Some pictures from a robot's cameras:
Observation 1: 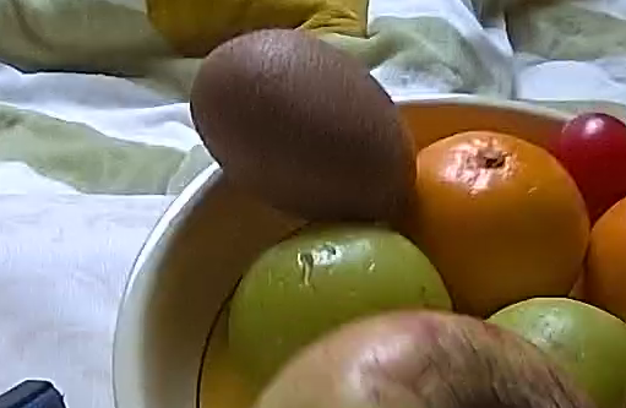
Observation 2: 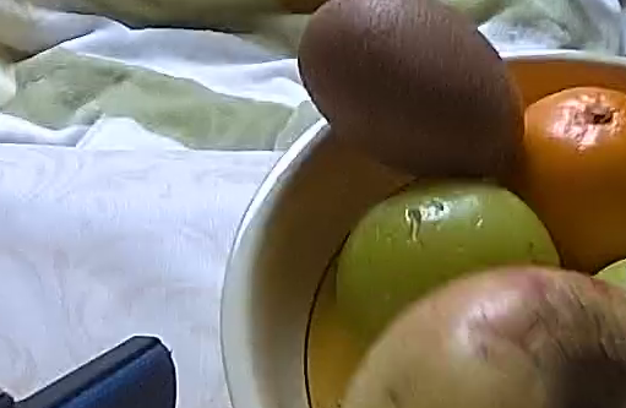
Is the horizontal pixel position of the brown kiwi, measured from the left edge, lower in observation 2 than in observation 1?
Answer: no
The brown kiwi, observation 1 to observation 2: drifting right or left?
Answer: right
